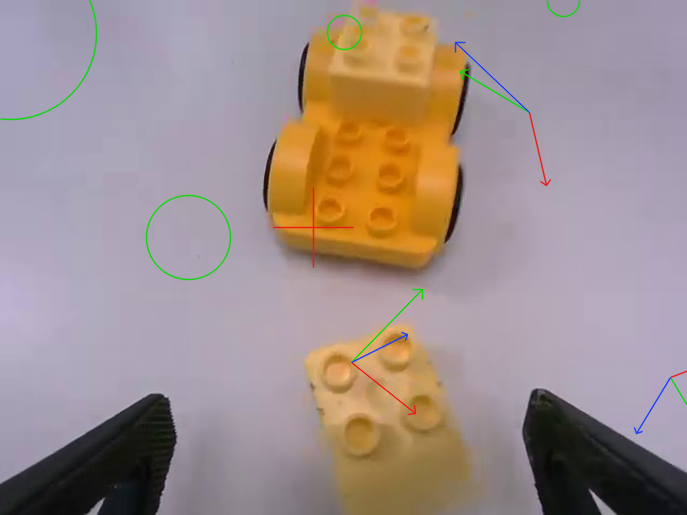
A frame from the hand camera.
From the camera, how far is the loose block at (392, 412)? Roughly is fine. It's about 10 centimeters away.
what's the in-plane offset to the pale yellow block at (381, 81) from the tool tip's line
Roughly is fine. Move 1 centimeter to the right and 7 centimeters up to align with the pale yellow block at (381, 81).
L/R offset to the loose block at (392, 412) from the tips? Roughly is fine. 1 centimeter to the right to line up with the loose block at (392, 412).
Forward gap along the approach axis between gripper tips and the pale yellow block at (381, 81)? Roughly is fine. 7 centimeters in the pointing direction.
